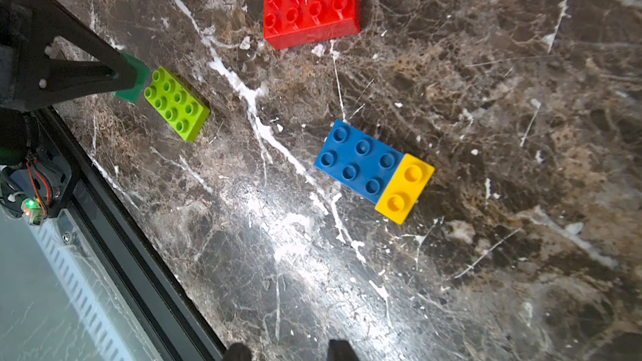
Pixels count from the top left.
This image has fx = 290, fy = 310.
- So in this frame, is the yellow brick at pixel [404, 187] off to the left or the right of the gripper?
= right
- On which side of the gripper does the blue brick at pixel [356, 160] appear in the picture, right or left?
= right
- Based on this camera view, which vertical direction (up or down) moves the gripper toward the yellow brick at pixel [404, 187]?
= up
